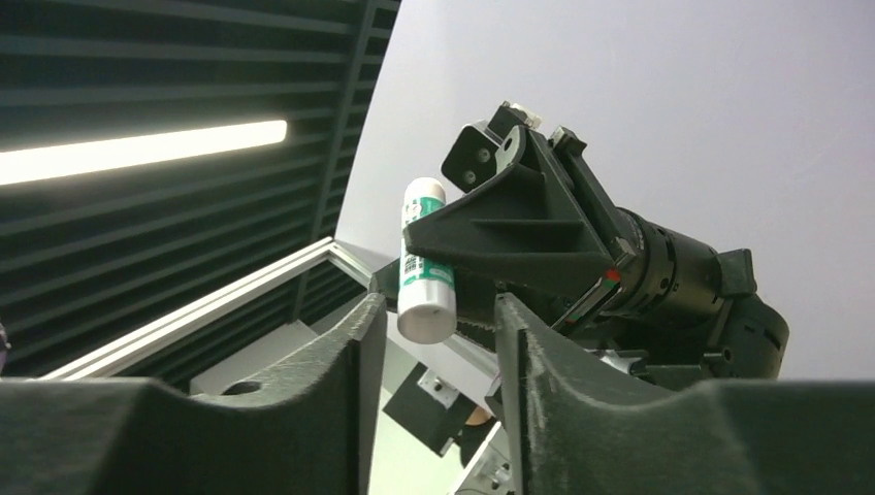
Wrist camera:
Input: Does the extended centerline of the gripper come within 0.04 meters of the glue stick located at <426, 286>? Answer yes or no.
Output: Yes
